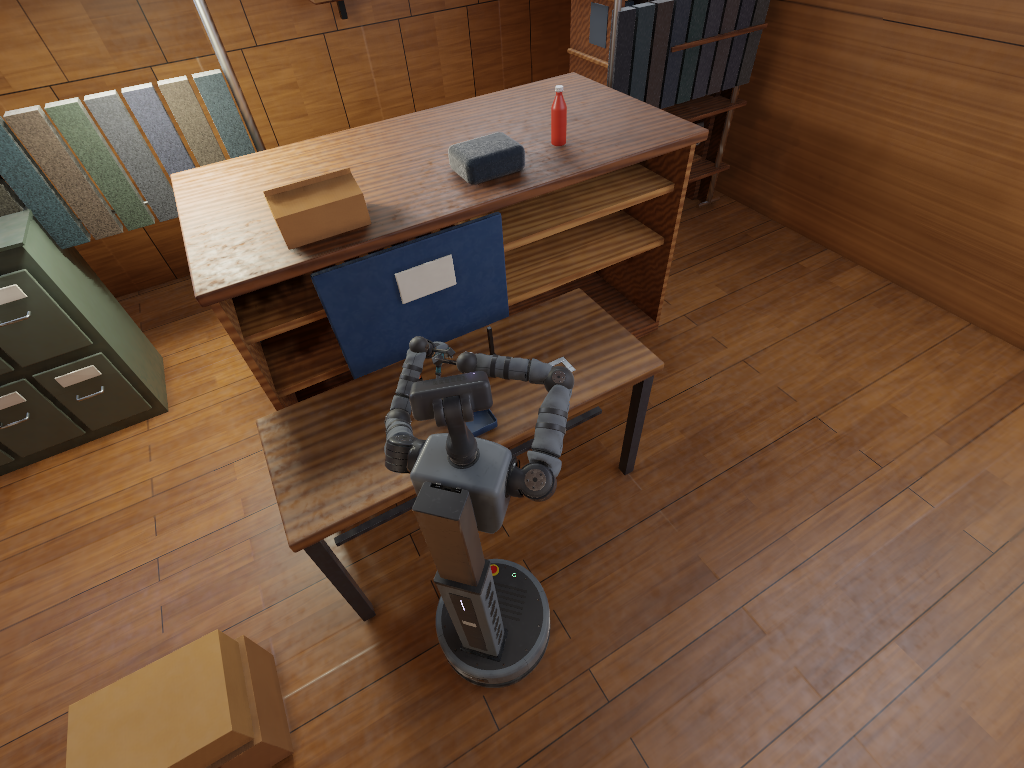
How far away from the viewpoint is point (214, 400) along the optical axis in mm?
3100

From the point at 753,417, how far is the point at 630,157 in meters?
1.546

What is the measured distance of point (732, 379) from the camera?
2.974m

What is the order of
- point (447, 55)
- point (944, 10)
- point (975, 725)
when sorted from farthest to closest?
point (447, 55), point (944, 10), point (975, 725)

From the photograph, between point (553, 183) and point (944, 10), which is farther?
point (944, 10)

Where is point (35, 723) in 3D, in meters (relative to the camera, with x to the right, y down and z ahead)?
(-1.874, 1.335, 1.969)

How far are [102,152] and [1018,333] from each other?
5075 mm

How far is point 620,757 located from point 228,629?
1682 millimetres

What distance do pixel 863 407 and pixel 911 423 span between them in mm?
229

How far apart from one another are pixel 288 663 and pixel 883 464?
2934mm

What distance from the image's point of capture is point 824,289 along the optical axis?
3.487m

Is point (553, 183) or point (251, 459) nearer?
point (553, 183)

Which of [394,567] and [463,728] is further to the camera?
[394,567]

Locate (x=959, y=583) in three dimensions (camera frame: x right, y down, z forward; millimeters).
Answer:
(1899, 847, 2125)

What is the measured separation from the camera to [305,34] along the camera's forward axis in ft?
11.364

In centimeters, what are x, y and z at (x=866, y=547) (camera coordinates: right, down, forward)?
(159.4, 73.5, 225.1)

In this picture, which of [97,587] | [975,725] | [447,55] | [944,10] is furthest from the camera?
[447,55]

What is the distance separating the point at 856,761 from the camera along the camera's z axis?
174.6 centimetres

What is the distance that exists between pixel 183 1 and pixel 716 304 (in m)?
3.883

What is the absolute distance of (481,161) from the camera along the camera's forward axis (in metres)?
2.033

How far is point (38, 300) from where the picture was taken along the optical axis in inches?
92.53

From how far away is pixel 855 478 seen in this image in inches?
97.90

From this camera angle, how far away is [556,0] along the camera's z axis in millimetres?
4141
